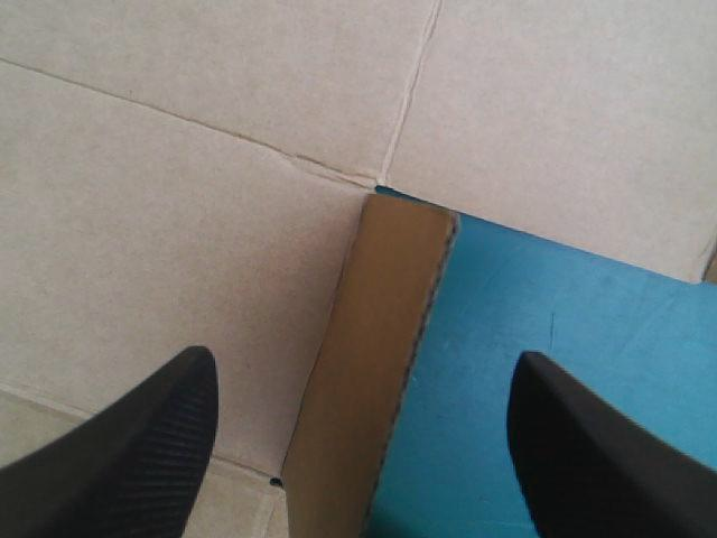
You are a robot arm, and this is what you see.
Is it the case that the point at (433, 416) lies farther from the camera than the point at (605, 80)? True or false?
Answer: true
Tell me the distance from the viewpoint to the box @ (169, 224). In metres, please.
Answer: 0.179 meters
I want to know how far the point at (431, 119) is from the box @ (169, 224). In metres, please.
Answer: 0.089 meters
I'd like the distance from the camera to the point at (53, 248). In metres, please.
Answer: 0.184 meters
The point at (429, 55) to the point at (605, 80), how far (metres)?
Answer: 0.051 meters
the depth at the point at (431, 119) (metres)?
Answer: 0.167 meters
How far does the point at (429, 55) lie from the point of view of this shot (metres)?
Answer: 0.163 meters
